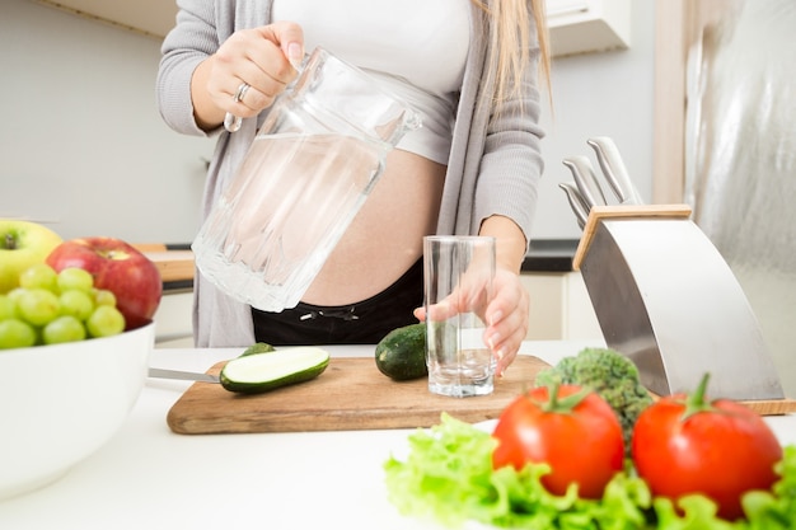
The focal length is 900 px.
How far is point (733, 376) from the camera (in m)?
0.747
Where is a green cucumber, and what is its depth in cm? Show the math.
Location: (274, 369)
Edge pixels: (220, 380), (328, 359)
Span in the image = √((328 - 220)² + (380 - 359)²) = 110 px
True span ≈ 9.7 cm
Distance = focal length × true span / span in the image = 900 × 9.7 / 110 = 79.4 cm
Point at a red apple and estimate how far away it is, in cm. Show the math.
Location: (115, 273)
Edge pixels: (64, 242), (159, 304)
Span in the image = √((159 - 64)² + (304 - 242)²) = 113 px
True span ≈ 7.7 cm
Distance = focal length × true span / span in the image = 900 × 7.7 / 113 = 61.3 cm
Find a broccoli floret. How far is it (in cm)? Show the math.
Location: (604, 383)
Edge pixels: (562, 359), (645, 407)
Span in the image = √((645 - 562)² + (407 - 359)²) = 96 px
True span ≈ 6.0 cm
Distance = focal length × true span / span in the image = 900 × 6.0 / 96 = 56.2 cm
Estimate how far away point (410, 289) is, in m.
1.103
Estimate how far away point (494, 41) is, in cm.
109.2
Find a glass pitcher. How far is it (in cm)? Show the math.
Location: (300, 183)
Edge pixels: (232, 295), (366, 76)
Span in the image = √((366 - 232)² + (295 - 76)²) = 257 px
True span ≈ 23.2 cm
Distance = focal length × true span / span in the image = 900 × 23.2 / 257 = 81.2 cm
